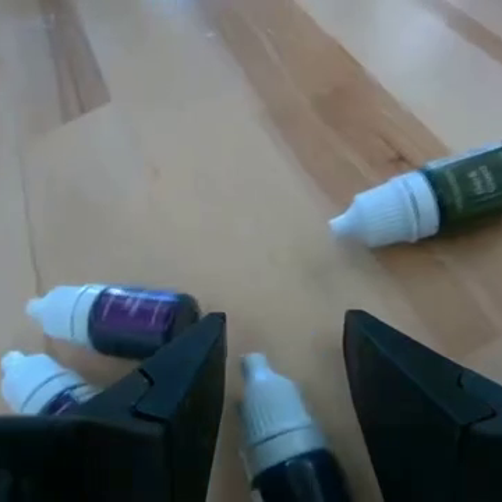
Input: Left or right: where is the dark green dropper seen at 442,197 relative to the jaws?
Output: right
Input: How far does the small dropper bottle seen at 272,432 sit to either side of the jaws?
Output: 5 millimeters left
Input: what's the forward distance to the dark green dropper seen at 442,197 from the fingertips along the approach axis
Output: 10 millimeters
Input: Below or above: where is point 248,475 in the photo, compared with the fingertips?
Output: below
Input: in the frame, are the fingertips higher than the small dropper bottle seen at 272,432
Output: yes
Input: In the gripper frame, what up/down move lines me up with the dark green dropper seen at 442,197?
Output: 31 millimeters up
